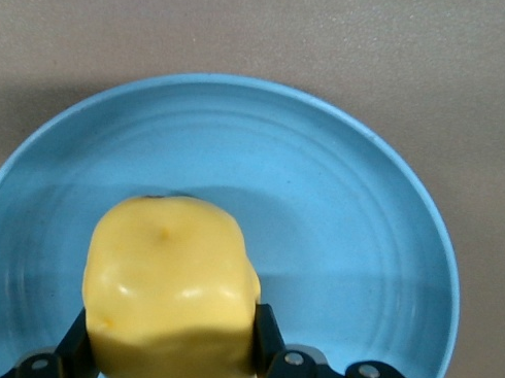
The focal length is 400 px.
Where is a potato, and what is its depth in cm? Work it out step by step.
Position in the image: (167, 288)
Endpoints: (86, 314), (254, 314)
Apparent size = 254 - 86 = 168 px
Actual size: about 5.4 cm
Depth = focal length * actual size / apparent size = 400 * 5.4 / 168 = 12.9 cm
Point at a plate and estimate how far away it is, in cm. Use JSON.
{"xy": [337, 205], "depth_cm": 15.5}
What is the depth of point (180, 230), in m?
0.13
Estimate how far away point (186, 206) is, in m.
0.14
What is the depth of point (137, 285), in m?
0.12
